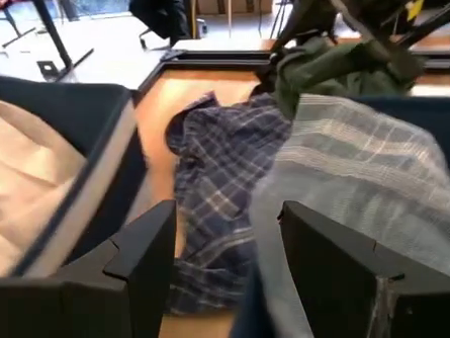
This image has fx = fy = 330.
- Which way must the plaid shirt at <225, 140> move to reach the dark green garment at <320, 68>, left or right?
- Right
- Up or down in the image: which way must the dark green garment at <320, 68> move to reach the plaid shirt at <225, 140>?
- Down
